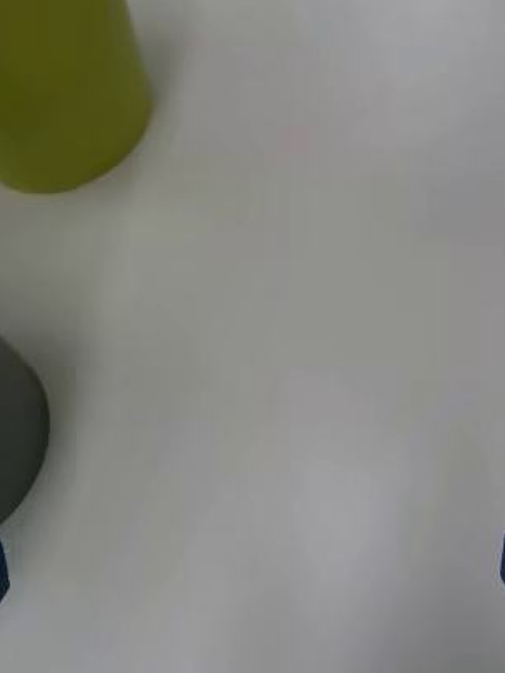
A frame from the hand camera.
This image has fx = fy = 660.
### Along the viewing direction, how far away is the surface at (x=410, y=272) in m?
0.450

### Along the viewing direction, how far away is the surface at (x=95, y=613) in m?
0.390

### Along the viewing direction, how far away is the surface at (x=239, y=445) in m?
0.420

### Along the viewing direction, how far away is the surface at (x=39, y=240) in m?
0.514

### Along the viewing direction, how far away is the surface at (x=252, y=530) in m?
0.396

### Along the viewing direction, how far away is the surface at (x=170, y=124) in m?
0.540

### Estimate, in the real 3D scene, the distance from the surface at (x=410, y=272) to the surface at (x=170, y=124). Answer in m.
0.234

